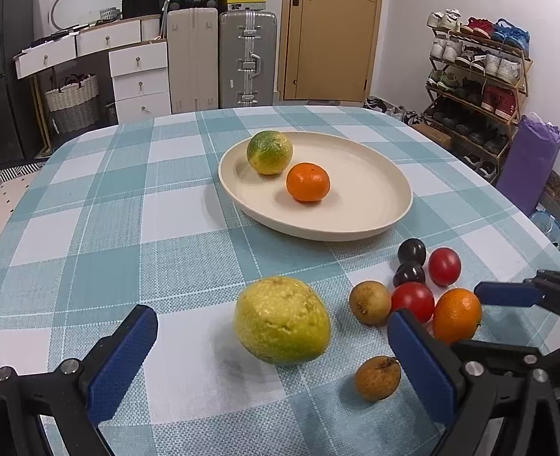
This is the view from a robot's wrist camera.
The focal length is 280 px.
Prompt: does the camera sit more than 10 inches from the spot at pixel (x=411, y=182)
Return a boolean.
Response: true

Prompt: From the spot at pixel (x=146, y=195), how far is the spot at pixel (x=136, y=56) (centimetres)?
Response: I'd say 179.2 centimetres.

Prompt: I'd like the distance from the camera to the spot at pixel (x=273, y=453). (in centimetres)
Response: Looks like 13.0 centimetres.

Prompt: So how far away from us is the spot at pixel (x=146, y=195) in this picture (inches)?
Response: Somewhere near 12.8 inches.

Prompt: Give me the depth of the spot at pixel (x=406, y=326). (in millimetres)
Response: Roughly 93 millimetres from the viewpoint.

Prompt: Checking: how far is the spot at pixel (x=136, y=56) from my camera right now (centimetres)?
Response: Approximately 144.1 centimetres.

